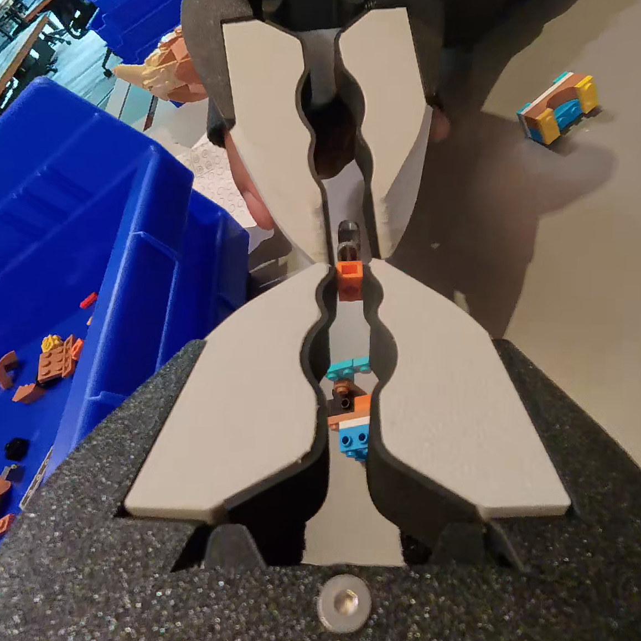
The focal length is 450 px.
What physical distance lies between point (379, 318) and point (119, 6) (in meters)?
0.716

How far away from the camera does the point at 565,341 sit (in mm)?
178

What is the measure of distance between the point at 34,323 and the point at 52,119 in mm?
177

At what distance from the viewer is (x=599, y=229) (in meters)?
0.190

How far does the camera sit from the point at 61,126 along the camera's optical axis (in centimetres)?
22.2

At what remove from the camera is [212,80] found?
0.150 metres

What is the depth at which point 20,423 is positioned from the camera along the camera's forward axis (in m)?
0.305

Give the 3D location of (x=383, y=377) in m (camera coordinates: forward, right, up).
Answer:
(0.105, 0.015, -0.013)

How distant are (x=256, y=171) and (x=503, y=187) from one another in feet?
0.482

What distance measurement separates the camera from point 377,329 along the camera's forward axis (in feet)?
0.335

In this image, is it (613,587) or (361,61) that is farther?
(361,61)

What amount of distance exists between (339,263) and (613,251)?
5.07 inches

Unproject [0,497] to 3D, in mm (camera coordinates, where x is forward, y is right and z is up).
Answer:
(262, -173, -95)

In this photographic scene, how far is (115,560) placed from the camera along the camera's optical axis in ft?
0.201

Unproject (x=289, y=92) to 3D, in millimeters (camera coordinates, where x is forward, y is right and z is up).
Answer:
(148, -9, 78)

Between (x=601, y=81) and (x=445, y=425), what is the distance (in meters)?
0.246

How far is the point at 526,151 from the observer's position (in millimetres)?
231

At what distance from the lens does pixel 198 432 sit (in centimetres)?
7.8
